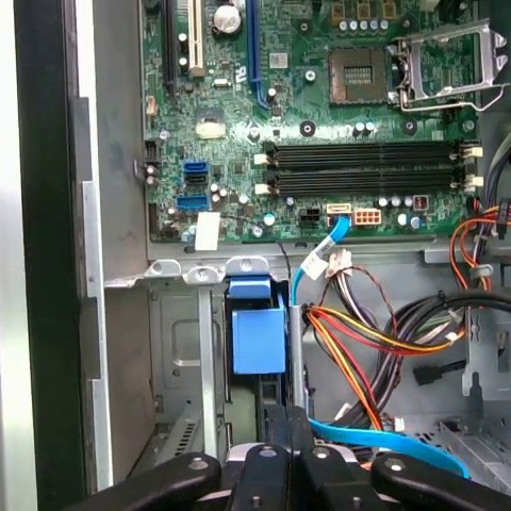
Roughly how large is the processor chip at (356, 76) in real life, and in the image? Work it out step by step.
True size ≈ 4.0 cm
Opposite edges: (330, 76), (385, 76)
Size in the image = 385 - 330 = 55 px
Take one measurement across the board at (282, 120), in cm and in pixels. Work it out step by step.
True size ≈ 24.5 cm
Opposite edges: (144, 122), (475, 118)
Size in the image = √((475 - 144)² + (122 - 118)²) = 331 px
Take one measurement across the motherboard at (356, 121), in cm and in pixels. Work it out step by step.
True size ≈ 24.5 cm
Opposite edges: (144, 121), (476, 121)
Size in the image = 476 - 144 = 332 px
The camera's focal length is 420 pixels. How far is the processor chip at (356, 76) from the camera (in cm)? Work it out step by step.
Distance = focal length × true size / size in the image = 420 × 4.0 / 55 = 30.5 cm
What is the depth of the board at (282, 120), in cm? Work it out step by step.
Distance = focal length × true size / size in the image = 420 × 24.5 / 331 = 31.1 cm
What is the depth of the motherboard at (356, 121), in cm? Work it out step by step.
Distance = focal length × true size / size in the image = 420 × 24.5 / 332 = 31.0 cm
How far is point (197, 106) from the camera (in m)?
0.309
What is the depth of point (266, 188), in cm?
29.1
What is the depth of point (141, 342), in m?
0.300
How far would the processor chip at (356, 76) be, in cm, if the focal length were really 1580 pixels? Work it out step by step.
Distance = focal length × true size / size in the image = 1580 × 4.0 / 55 = 114.9 cm
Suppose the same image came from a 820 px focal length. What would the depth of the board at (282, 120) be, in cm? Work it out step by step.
Distance = focal length × true size / size in the image = 820 × 24.5 / 331 = 60.7 cm
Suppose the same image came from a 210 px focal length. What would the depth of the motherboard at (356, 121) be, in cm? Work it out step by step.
Distance = focal length × true size / size in the image = 210 × 24.5 / 332 = 15.5 cm
